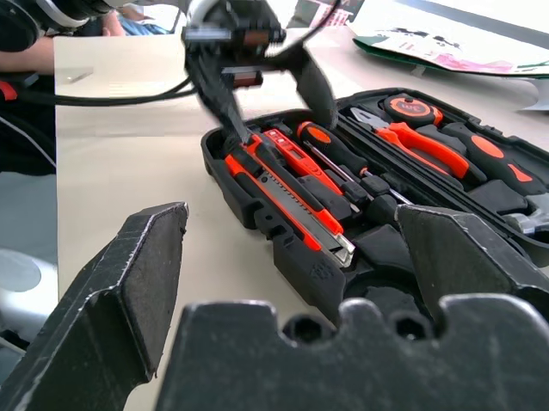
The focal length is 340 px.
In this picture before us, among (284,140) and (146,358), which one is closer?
(146,358)

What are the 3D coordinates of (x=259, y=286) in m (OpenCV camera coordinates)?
(-0.010, 0.052, 0.219)

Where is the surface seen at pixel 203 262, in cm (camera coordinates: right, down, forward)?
(-4.7, 3.8, 22.8)

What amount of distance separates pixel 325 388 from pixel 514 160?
0.355 metres

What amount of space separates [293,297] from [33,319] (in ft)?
1.046

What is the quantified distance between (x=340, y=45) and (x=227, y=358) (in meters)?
0.686

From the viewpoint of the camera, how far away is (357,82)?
0.498 metres

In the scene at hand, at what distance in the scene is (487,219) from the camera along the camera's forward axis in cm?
24.5

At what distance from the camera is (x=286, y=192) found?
25.1 cm

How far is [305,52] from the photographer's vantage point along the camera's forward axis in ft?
0.833

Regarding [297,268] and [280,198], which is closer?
[297,268]

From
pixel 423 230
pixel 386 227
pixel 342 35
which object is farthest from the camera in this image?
pixel 342 35

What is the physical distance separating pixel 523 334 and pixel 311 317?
28 mm

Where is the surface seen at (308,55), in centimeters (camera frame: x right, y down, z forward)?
(2.6, -11.3, 25.6)

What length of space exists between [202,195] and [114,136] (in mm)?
124

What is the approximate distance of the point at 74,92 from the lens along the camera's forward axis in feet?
1.283

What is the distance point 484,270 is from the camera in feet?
0.212

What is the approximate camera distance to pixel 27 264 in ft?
1.274

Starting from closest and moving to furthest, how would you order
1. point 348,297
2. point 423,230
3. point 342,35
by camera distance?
1. point 423,230
2. point 348,297
3. point 342,35

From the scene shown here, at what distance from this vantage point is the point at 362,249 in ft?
0.721

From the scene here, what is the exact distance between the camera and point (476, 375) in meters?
0.040

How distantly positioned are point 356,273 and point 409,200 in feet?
0.313

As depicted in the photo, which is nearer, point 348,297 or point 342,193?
point 348,297
